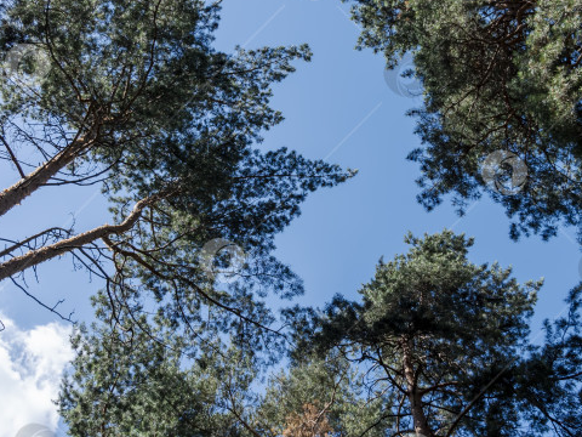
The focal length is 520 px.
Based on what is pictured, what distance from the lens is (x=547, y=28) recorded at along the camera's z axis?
6.68 m

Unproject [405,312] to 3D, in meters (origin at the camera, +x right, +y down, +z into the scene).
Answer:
(2.23, 1.81, 10.30)

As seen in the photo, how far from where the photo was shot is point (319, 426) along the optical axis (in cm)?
1041

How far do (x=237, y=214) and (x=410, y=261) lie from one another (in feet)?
14.5

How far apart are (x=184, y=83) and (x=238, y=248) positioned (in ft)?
8.87

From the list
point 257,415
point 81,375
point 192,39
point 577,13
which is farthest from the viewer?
point 257,415

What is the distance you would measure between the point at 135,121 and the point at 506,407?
26.2 feet

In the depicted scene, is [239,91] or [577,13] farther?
[239,91]

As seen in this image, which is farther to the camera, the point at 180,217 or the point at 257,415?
the point at 257,415

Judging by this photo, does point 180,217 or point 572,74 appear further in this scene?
point 180,217

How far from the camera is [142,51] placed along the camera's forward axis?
25.7ft

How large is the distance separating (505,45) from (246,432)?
8893 millimetres

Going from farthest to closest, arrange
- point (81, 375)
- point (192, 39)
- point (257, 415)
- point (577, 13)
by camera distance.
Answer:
point (257, 415)
point (81, 375)
point (192, 39)
point (577, 13)

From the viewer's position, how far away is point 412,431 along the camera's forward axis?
10.2 metres

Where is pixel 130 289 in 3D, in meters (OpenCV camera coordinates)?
(-2.70, 1.17, 8.84)

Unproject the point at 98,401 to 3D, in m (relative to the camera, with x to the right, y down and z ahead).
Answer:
(-3.36, 3.17, 9.33)

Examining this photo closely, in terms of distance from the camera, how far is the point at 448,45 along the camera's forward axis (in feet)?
28.0

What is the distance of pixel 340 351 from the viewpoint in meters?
10.8

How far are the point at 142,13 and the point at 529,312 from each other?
9058 mm

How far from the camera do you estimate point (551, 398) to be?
29.1 feet

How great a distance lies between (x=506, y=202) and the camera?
936 centimetres

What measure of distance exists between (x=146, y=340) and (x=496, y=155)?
279 inches

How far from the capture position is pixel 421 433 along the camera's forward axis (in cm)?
955
